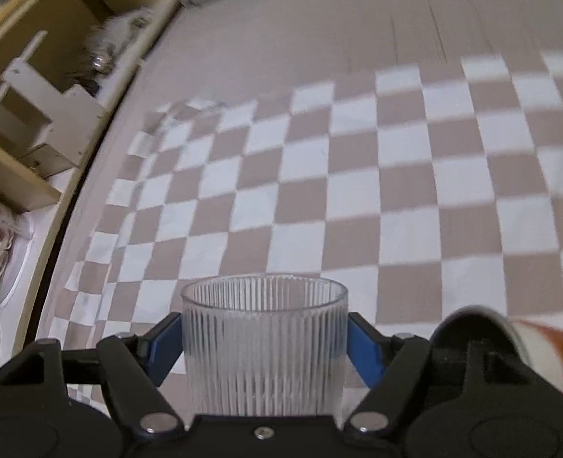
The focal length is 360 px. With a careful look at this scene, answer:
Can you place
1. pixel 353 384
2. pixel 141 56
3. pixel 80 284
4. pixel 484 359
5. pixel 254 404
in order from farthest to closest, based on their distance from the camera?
pixel 141 56, pixel 80 284, pixel 353 384, pixel 254 404, pixel 484 359

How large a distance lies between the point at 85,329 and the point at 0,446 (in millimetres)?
379

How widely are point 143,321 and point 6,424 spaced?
0.251 metres

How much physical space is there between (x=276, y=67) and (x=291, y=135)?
243 mm

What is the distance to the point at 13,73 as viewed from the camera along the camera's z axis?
0.400 metres

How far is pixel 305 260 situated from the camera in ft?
0.813

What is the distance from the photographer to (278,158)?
0.302 metres

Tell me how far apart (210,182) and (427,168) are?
0.189 metres

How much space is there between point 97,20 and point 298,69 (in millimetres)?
764

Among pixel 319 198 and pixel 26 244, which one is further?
pixel 26 244

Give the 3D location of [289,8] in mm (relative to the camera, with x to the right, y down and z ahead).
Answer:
(19, -407, 577)

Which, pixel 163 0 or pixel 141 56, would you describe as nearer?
pixel 141 56

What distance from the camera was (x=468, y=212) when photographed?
0.213 m

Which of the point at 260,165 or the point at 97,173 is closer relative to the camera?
the point at 260,165

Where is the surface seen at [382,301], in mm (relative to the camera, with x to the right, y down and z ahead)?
(63, 44, 212)

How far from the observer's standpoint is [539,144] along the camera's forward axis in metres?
0.206

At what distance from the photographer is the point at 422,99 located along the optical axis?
267 millimetres

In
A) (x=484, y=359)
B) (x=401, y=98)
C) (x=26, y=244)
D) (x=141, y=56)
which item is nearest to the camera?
(x=484, y=359)

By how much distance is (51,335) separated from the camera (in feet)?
1.166

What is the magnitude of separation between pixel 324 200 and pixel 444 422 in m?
0.220

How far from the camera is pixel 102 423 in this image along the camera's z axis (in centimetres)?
5.1

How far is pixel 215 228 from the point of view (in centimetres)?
29.6

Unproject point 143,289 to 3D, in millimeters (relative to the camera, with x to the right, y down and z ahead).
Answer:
(-122, 53, 299)
